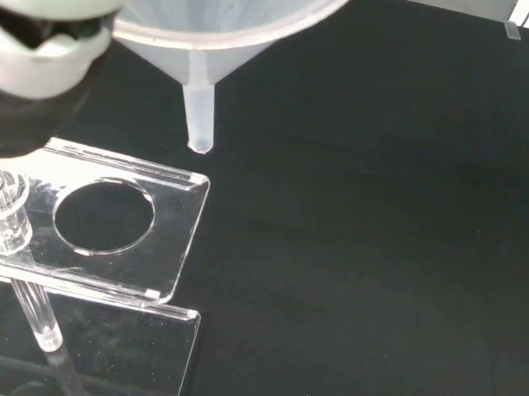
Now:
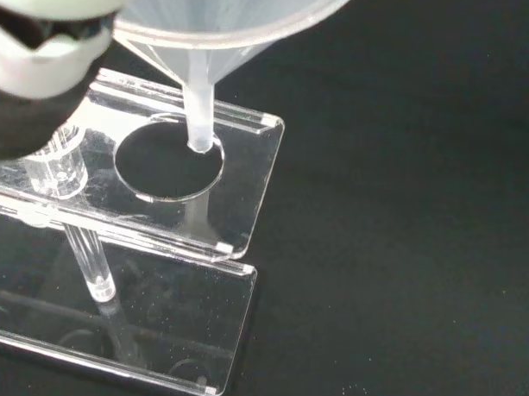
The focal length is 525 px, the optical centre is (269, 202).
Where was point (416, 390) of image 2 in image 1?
out of view
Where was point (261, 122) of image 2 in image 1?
[190, 180]
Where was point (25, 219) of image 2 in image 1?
out of view
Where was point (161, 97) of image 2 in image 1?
[99, 160]
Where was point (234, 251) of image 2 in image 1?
[160, 296]
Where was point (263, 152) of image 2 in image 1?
[190, 207]
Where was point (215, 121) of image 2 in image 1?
[149, 179]
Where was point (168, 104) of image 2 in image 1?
[106, 166]
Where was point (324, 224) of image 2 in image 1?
[264, 268]
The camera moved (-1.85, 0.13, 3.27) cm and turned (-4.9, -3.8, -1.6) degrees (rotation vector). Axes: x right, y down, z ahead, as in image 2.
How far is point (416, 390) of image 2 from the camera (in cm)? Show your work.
In image 1: out of view, so can't triangulate
Estimated depth: about 35.7 cm
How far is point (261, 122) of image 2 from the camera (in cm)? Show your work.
In image 1: (190, 180)
Lens distortion: small
Corrected for the turn = (190, 180) rotated by (4.9, 3.8, 1.6) degrees = (226, 133)
Shift in x = 226 - 261 = -35 px
Pixels from centre = 226 - 269 = -43 px
Depth = (focal length * move right - pixels from centre * move ahead) / shift = (525 * (-1.85) - (-43) * 3.27) / (-35) = (-971.25 - (-140.61)) / (-35) = -830.64 / (-35) = 23.7 cm
